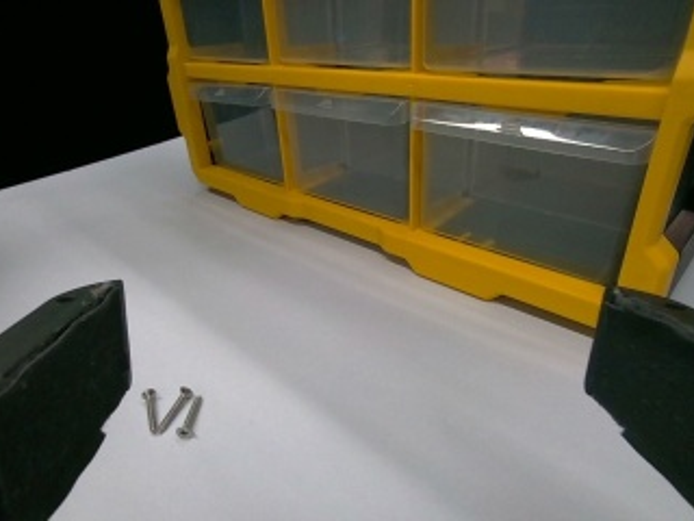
Find the real distance, not the image one, between pixel x=72, y=250 and pixel x=551, y=435. (in m) Round it. Reply in plain English.
From pixel x=72, y=250 to pixel x=551, y=435 it is 0.36 meters.
Which sits closer to the camera, pixel x=688, y=142 or pixel x=72, y=250, in this frame? Reply in plain English.
Looking at pixel x=688, y=142 and pixel x=72, y=250, what sits nearer the lens is pixel x=688, y=142.
Let me know the depth of pixel x=621, y=185. (in m) Round it. Reply in plain English.
The camera is separated from pixel x=621, y=185 by 0.22 meters.
Pixel x=437, y=496 and pixel x=380, y=153: how much farther off is the second one, in m? Round it. Reply in plain English.
The additional distance from the camera to pixel x=380, y=153, beyond pixel x=437, y=496, is 0.13 meters.
